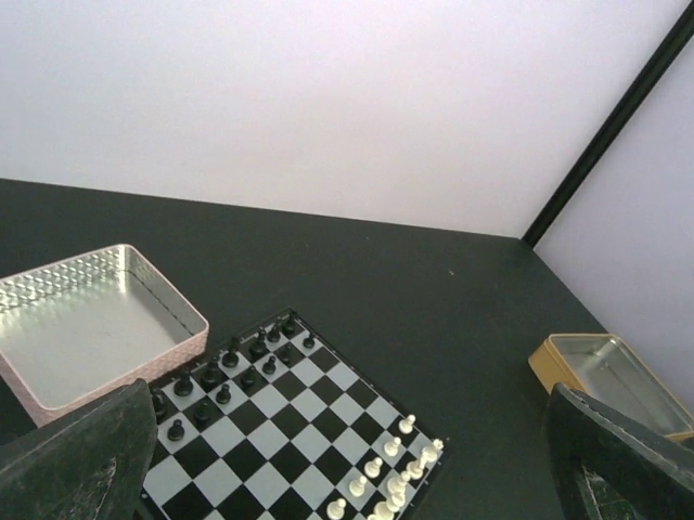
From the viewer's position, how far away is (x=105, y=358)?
17.79 inches

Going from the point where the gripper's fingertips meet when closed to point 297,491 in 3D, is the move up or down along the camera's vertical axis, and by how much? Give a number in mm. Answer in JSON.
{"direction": "down", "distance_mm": 184}

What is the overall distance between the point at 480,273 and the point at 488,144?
265 mm

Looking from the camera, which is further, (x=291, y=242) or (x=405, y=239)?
(x=405, y=239)

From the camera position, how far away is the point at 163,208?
68.8 centimetres

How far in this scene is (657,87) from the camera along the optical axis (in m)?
0.845

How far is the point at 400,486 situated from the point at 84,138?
25.54 inches

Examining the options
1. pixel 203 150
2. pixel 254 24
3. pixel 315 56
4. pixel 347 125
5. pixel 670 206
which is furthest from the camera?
pixel 670 206

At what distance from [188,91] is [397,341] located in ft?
1.600

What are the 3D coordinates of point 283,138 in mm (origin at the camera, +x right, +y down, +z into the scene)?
(-112, -215, 728)

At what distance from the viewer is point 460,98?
30.55 inches

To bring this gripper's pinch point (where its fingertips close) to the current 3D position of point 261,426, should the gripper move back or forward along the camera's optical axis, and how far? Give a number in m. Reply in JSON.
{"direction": "forward", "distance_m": 0.344}

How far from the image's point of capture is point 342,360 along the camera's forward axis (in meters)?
0.545

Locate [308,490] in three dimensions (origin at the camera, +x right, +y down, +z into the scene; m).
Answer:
(-0.039, 0.218, 0.405)

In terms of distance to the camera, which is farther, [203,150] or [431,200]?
[431,200]

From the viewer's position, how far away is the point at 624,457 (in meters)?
0.067

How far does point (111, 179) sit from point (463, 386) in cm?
64.0

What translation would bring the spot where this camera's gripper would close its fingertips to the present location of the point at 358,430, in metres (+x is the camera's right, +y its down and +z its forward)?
(0.010, 0.154, 0.378)

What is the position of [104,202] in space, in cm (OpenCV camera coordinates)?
(-38.0, -9.5, 65.6)

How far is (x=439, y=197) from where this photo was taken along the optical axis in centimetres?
92.7

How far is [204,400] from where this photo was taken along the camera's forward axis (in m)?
0.440

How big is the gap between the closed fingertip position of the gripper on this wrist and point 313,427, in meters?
0.392

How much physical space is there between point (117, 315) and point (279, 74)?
42.3cm

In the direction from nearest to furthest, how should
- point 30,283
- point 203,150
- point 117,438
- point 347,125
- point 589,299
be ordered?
point 117,438 → point 30,283 → point 203,150 → point 347,125 → point 589,299

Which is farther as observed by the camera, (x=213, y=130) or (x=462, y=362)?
(x=213, y=130)

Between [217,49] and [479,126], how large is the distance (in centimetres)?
50.1

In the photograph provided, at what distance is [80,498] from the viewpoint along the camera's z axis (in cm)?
7.6
